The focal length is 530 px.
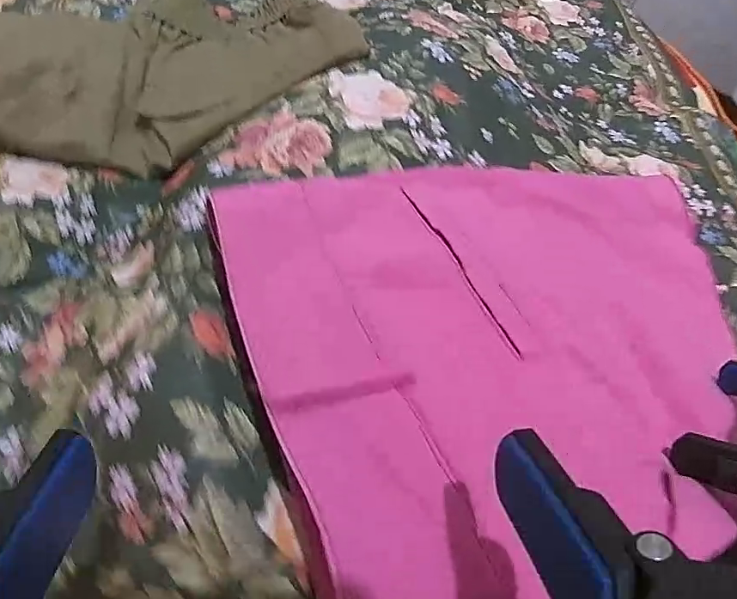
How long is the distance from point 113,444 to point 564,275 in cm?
21.5

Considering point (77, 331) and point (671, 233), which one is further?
point (671, 233)

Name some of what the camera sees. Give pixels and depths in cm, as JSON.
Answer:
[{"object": "flowered bedspread", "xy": [465, 22], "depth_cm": 43.7}]

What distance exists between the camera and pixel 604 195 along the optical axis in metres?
0.337

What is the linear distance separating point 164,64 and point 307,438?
14.31 inches

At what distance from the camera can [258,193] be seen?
21.9cm

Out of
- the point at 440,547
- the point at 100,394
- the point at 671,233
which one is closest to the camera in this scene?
the point at 440,547

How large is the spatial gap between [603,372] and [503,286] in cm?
5.8

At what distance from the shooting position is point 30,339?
0.243 m

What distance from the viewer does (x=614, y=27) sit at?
52.7cm

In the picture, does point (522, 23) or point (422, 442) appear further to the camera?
point (522, 23)

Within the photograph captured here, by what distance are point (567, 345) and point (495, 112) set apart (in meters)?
0.209

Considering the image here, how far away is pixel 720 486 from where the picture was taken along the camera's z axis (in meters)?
0.163

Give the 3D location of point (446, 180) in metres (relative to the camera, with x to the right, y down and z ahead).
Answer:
(0.043, -0.063, 0.279)

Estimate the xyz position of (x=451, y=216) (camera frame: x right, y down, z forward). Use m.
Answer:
(0.041, -0.040, 0.256)

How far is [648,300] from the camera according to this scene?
26.1cm

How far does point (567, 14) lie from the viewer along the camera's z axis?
1.736 ft

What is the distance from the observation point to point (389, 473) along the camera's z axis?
0.147 meters
